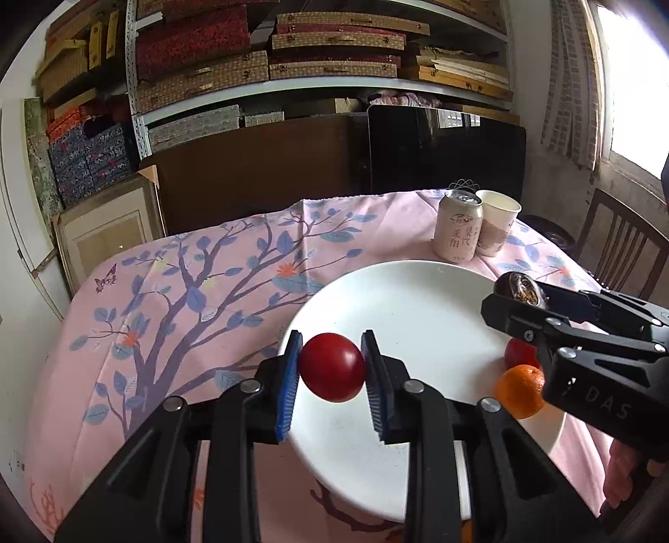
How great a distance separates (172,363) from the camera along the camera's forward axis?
220 mm

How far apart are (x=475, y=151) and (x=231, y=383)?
129.8 centimetres

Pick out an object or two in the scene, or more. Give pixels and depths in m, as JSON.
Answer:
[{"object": "white plate", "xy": [410, 301], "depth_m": 0.268}, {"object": "worktop", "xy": [188, 293], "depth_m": 0.308}]

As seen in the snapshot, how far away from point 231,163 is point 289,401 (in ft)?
3.30

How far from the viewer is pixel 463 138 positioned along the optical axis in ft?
3.08

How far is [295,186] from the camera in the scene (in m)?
0.99

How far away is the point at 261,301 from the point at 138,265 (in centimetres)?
26.7

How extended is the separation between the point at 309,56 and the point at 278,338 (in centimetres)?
106.0

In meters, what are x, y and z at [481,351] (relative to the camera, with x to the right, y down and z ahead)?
(0.148, 0.075, 0.214)

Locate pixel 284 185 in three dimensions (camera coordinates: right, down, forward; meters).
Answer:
(-0.185, -0.359, 0.976)

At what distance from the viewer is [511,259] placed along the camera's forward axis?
32.3cm

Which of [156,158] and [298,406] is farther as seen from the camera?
[156,158]

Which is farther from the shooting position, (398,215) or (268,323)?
(398,215)

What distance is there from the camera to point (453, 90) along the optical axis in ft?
2.96

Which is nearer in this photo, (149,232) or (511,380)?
(511,380)

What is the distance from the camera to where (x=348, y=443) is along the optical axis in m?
0.16

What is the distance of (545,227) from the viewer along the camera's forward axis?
101.5 centimetres

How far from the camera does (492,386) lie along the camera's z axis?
18.0 centimetres
